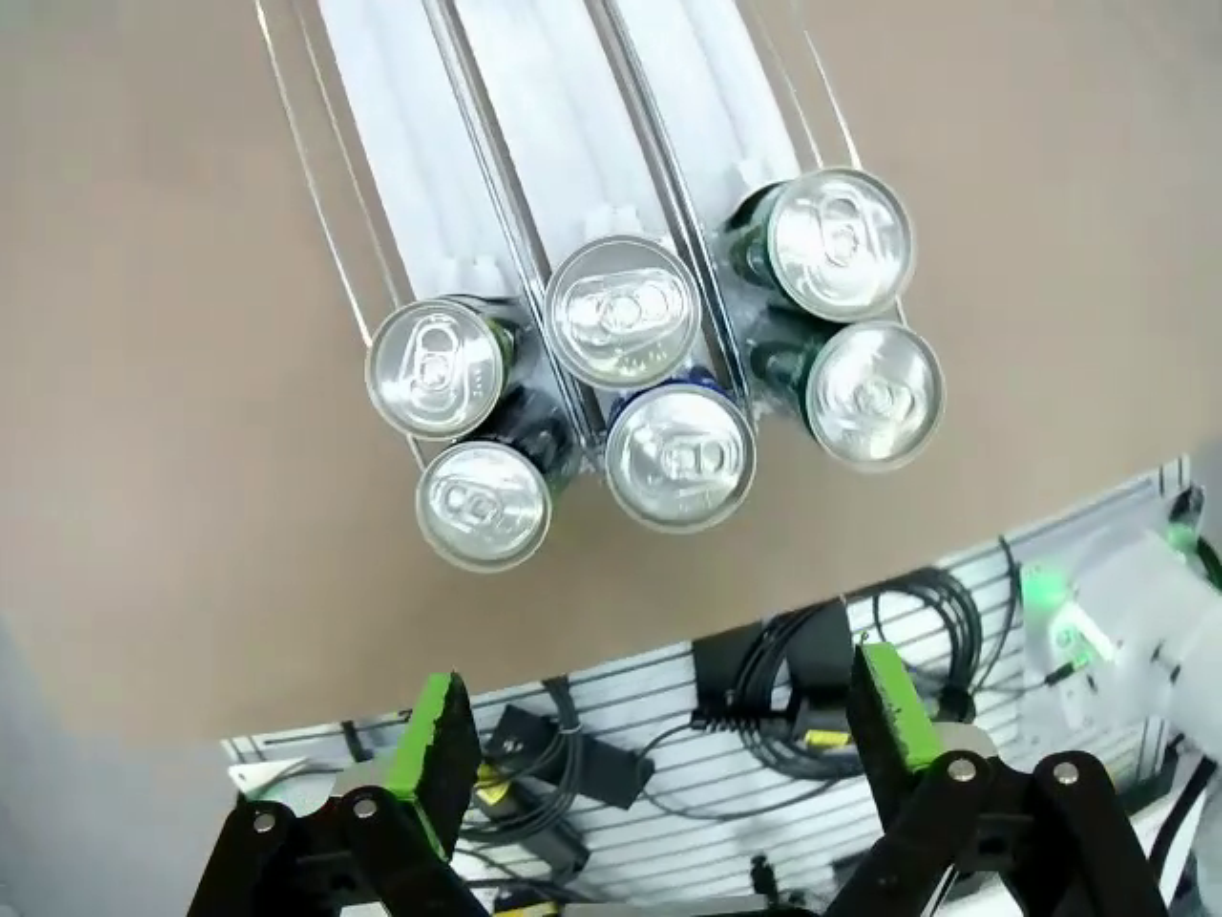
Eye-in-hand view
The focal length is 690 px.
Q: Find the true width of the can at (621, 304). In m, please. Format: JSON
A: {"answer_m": 0.050}
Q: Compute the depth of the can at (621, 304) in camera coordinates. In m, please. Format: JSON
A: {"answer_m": 0.220}
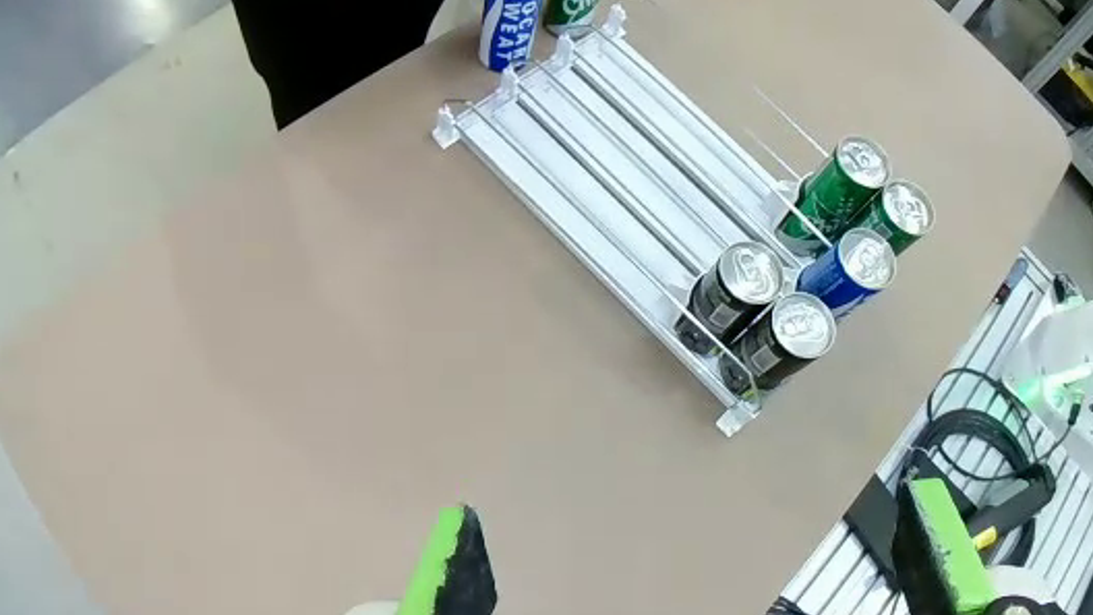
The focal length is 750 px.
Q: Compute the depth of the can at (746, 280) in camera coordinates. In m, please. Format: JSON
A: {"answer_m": 0.540}
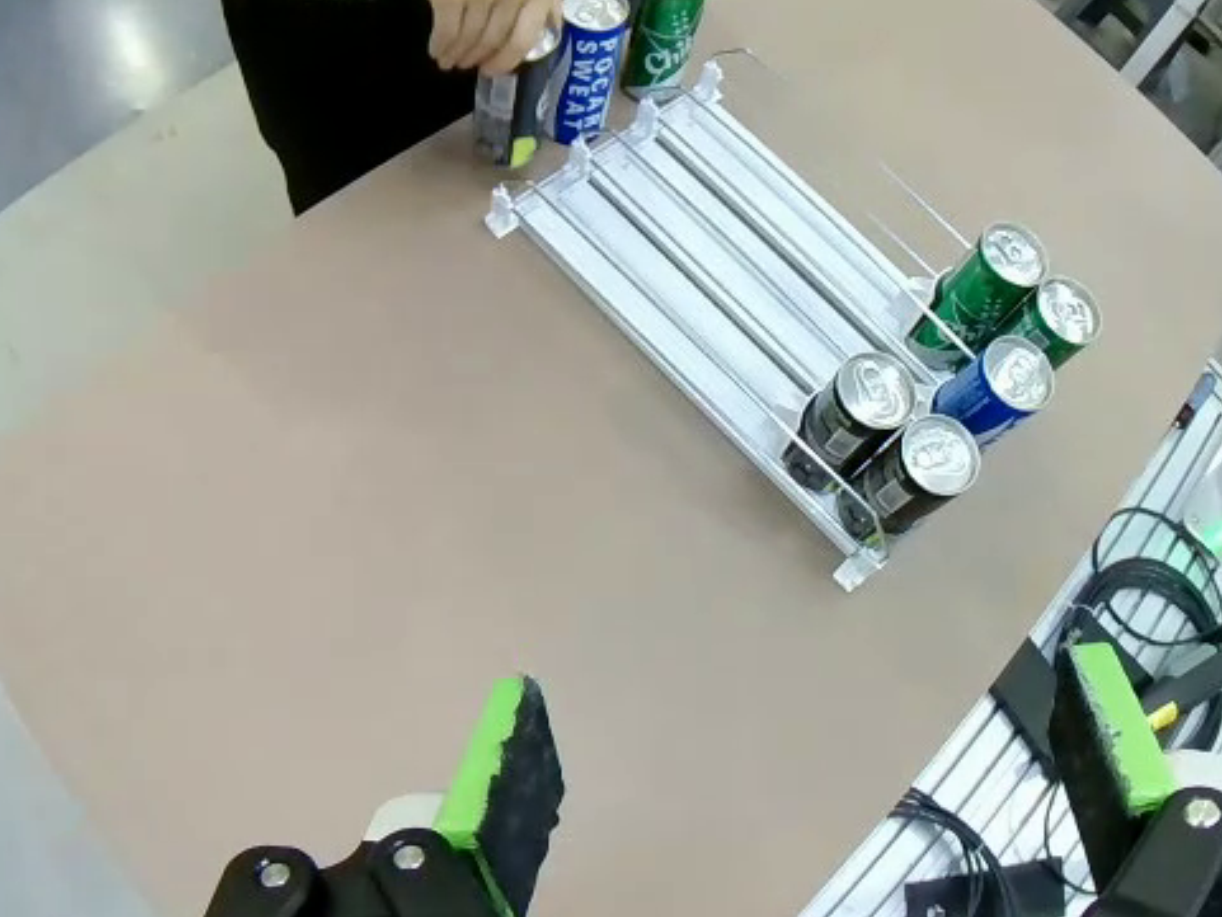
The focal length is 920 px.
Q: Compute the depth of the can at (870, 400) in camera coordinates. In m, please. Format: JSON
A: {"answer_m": 0.540}
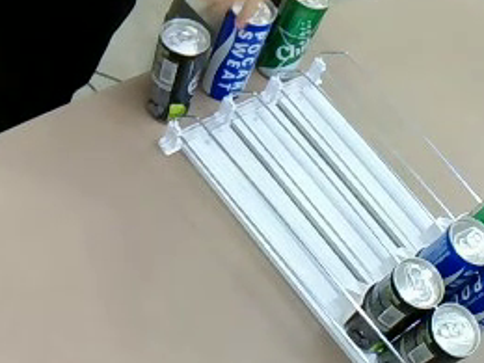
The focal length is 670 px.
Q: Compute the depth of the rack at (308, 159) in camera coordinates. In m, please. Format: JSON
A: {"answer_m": 0.776}
